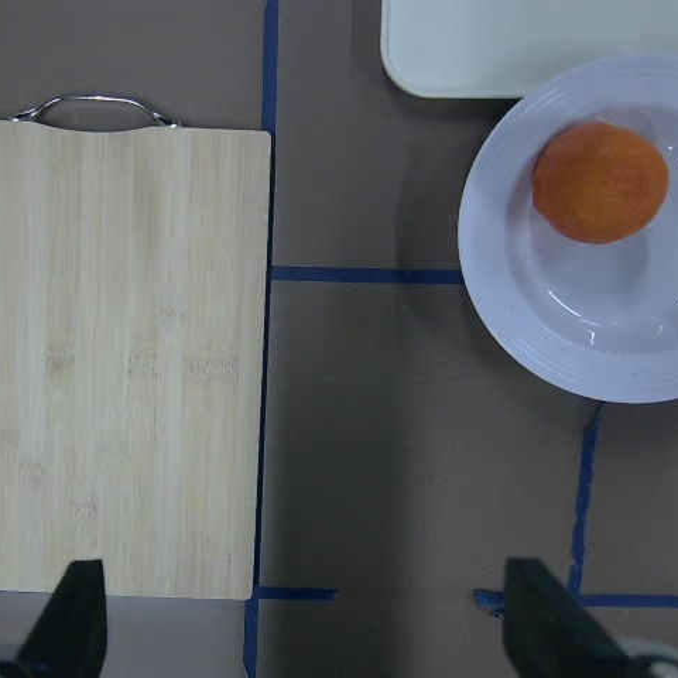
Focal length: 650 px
### how much do i slide the jaws over and up or down so they're lined up on the white round plate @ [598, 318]
A rough figure will do.
9 in to the right, 2 in up.

### Give the two-axis move, ignoring depth, that centers the gripper on the orange. A rough figure will do.
8 in to the right, 5 in up.

### Project the fingertip-to-white round plate vector onto the approach axis: how long is it? A rough figure will do.
About 12 in.

